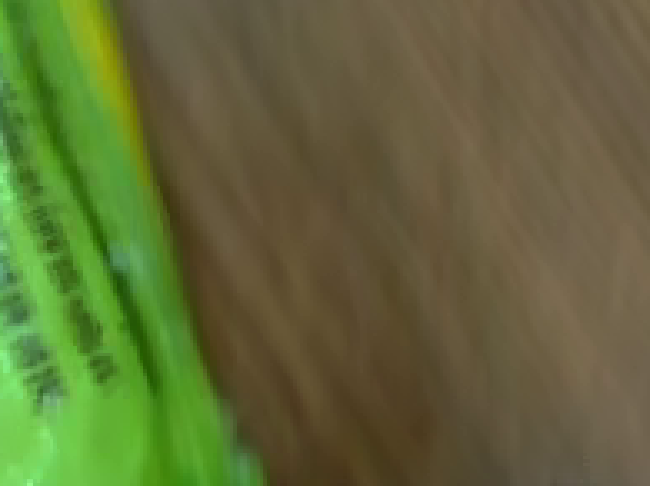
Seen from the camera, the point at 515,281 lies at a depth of 5 in.
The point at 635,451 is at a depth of 5 in.
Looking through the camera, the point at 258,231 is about 5 in away.
